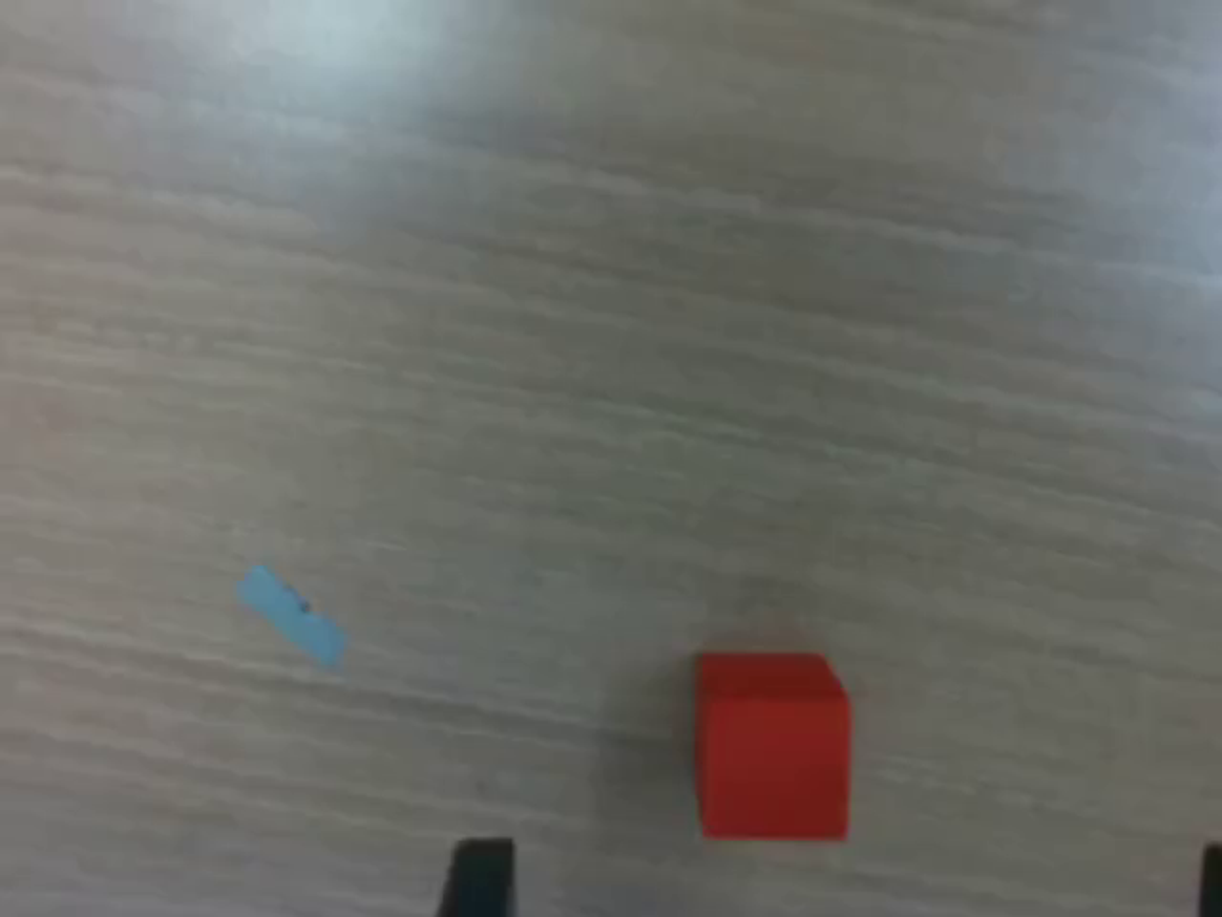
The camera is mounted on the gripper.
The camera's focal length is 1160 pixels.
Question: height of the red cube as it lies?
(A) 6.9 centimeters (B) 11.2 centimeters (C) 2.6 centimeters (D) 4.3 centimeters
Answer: (C)

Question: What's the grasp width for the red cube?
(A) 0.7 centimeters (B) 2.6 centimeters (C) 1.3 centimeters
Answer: (B)

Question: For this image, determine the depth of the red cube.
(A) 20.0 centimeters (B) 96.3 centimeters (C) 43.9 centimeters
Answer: (A)

